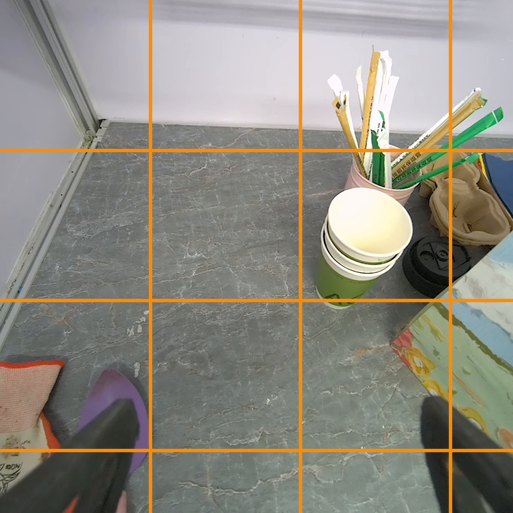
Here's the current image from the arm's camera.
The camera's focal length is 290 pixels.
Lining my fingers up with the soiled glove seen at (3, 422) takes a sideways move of 10.8 inches to the left.
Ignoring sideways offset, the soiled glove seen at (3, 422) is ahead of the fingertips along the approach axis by 5.3 inches.
